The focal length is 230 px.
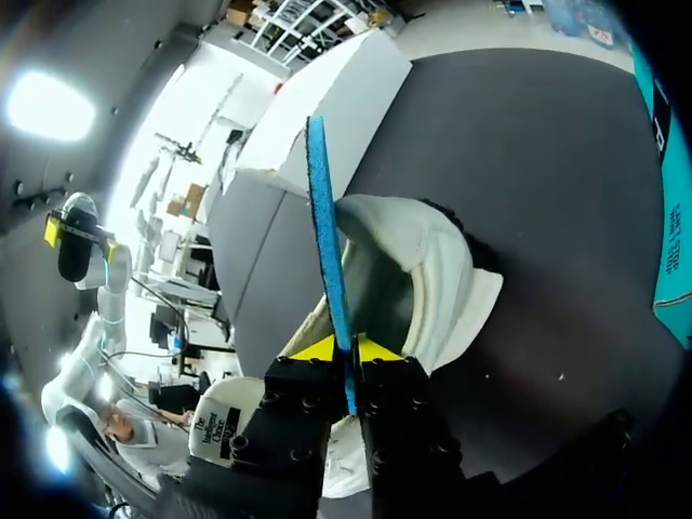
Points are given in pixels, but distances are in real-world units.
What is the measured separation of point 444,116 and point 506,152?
0.097 m

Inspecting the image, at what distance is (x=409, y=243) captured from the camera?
0.092 meters

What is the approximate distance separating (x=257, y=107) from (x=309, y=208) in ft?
14.625

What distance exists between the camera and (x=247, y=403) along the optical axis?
0.326ft

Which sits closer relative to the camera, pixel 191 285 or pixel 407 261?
pixel 407 261

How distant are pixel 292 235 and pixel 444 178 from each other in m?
0.266

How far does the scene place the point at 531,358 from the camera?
0.109 m

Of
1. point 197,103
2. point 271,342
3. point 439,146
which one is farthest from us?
point 197,103

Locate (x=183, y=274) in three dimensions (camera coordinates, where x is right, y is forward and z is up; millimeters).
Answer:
(-3004, 3383, -346)

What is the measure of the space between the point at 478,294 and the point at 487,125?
173 mm

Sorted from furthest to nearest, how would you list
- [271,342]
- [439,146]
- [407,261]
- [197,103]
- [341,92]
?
[197,103], [271,342], [341,92], [439,146], [407,261]

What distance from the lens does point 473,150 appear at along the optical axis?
0.183m

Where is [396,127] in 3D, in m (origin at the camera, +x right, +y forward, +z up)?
(0.065, 0.270, 0.173)

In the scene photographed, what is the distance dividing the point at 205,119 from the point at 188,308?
11.223ft

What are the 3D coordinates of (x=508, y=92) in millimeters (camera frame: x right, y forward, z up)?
(177, 156, 180)

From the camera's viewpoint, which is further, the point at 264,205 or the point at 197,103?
the point at 197,103

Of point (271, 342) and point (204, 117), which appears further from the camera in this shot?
point (204, 117)

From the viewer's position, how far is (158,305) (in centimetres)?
158.6

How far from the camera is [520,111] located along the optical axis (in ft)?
0.480

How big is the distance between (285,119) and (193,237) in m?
4.456

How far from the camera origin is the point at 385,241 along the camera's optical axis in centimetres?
9.2

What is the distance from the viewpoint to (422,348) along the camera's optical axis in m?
0.094

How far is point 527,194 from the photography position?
0.455ft
